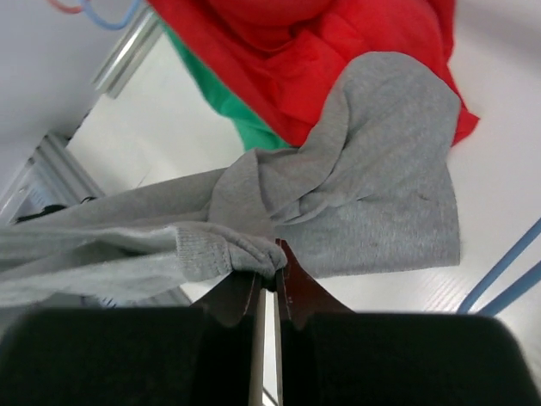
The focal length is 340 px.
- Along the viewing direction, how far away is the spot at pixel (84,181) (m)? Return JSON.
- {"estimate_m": 0.626}
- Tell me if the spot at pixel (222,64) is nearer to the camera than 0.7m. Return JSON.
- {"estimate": true}
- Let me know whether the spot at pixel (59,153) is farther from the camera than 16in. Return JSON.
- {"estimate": true}
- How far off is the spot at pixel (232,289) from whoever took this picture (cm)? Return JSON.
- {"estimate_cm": 9.0}
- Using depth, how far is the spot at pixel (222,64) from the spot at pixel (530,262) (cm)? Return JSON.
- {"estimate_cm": 37.7}
